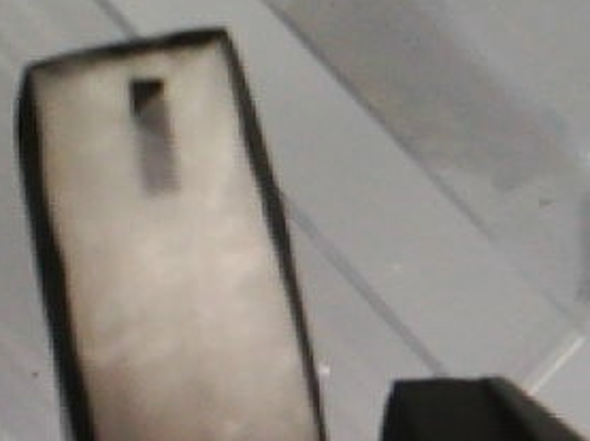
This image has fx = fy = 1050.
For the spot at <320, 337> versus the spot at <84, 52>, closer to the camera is the spot at <84, 52>.
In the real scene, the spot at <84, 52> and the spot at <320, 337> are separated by 16.4 cm, point to point.
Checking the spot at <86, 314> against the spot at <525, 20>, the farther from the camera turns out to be the spot at <525, 20>.
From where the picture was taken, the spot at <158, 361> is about 10.4 cm away.
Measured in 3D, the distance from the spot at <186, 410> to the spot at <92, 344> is 1.1 cm.
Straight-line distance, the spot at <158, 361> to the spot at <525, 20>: 21.1 cm.
